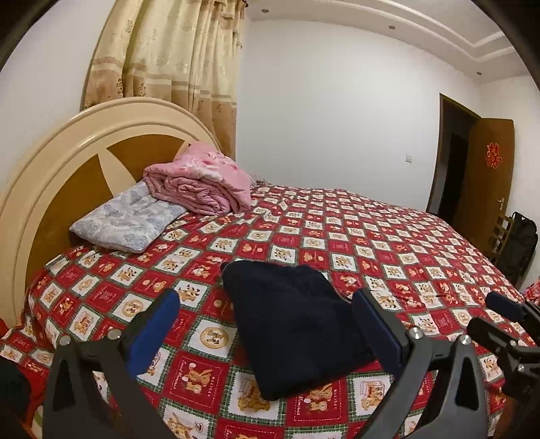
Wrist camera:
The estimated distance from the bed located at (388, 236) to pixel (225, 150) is 1.486 metres.
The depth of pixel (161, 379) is 0.239 metres.
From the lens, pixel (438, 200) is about 3.210 metres away.
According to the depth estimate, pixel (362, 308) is 0.096 metres from the camera.
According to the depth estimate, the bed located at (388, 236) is 0.823 metres from the camera.
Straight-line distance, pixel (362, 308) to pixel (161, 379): 0.329 metres.
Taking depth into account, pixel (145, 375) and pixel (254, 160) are 2.106 metres apart.
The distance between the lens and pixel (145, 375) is 0.237 metres.
